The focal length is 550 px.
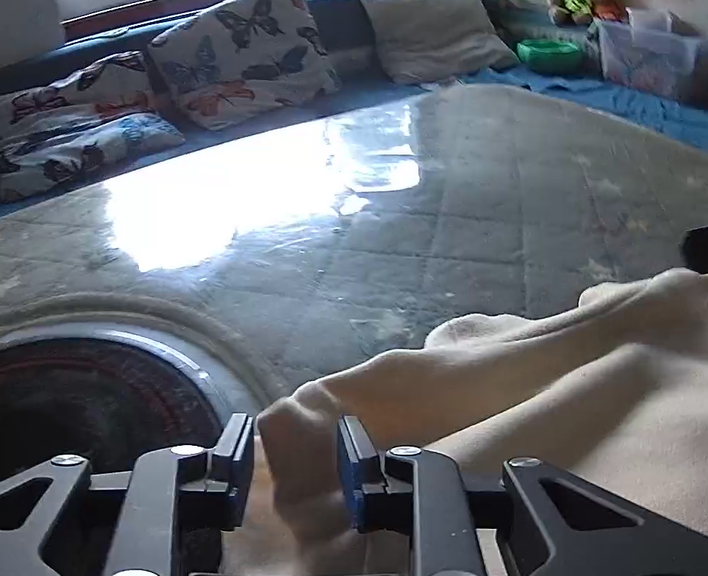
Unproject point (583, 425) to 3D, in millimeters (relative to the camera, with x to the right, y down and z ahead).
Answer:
(75, 43, 162)

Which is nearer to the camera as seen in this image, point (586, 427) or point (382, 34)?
point (586, 427)

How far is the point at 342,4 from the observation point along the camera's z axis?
196.8 cm

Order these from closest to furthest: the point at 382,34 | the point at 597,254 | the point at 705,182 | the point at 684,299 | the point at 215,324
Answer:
the point at 684,299
the point at 215,324
the point at 597,254
the point at 705,182
the point at 382,34

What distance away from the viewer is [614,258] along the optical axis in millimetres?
296

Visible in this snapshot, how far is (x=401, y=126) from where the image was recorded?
505 mm

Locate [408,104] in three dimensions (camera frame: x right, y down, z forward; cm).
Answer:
(6.1, -19.7, 56.8)

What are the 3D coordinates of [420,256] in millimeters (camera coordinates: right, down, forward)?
(38, -18, 311)

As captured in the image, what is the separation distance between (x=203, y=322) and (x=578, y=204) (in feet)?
0.854

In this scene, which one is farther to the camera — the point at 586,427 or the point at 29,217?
the point at 29,217

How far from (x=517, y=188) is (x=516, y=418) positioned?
0.254m

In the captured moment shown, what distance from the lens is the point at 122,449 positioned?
0.206 meters

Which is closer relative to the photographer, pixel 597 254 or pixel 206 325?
pixel 206 325

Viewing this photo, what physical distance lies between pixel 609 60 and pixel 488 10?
2.287 ft

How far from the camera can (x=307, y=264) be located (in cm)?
31.2

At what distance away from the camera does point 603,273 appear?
0.932 feet

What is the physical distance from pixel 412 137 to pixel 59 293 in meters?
0.322

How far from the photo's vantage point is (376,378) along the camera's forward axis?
17.6cm

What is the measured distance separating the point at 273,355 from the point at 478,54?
2.093 metres

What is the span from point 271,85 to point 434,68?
2.117ft

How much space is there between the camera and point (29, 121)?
145.1cm

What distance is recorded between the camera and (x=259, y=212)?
37.2 cm

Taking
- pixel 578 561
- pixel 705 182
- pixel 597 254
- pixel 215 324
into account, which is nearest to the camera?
pixel 578 561
